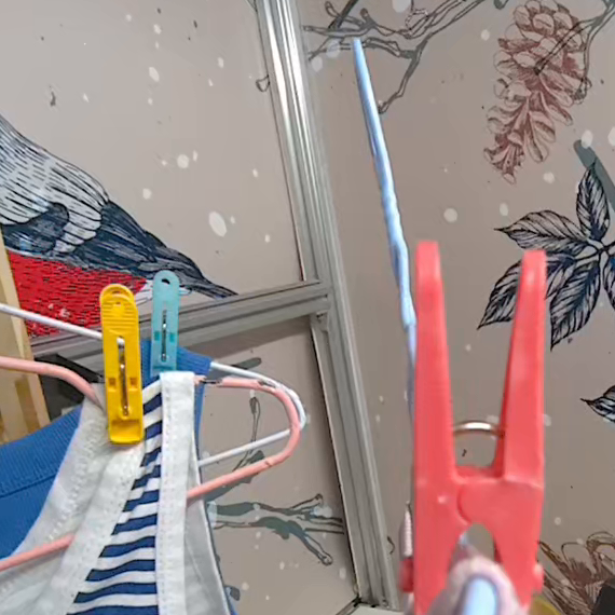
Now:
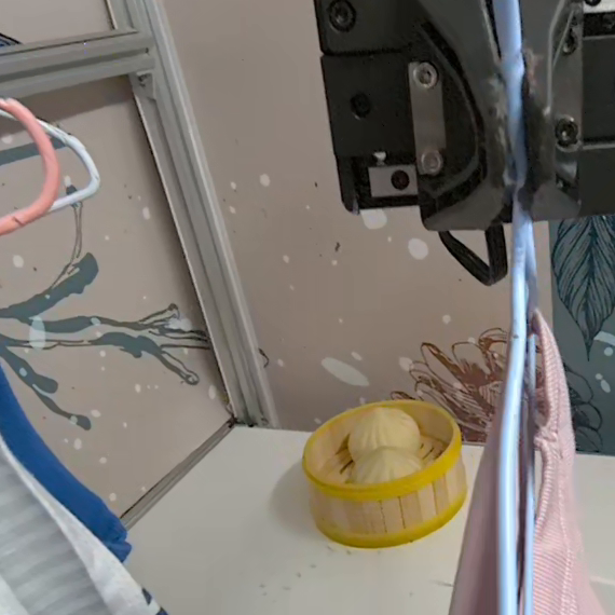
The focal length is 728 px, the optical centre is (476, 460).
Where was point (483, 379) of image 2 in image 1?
[590, 578]
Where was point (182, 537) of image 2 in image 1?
out of view
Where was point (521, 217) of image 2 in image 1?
moved
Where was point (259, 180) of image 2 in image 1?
[403, 396]
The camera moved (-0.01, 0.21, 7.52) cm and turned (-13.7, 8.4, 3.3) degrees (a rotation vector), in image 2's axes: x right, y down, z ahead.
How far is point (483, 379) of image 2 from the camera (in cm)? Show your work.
In image 1: (590, 578)
Lens distortion: small, but non-square pixels can throw off triangulation
Depth by eye: about 88.5 cm
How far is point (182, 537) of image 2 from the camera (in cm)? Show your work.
In image 1: out of view, so can't triangulate
Depth by eye: about 76.1 cm
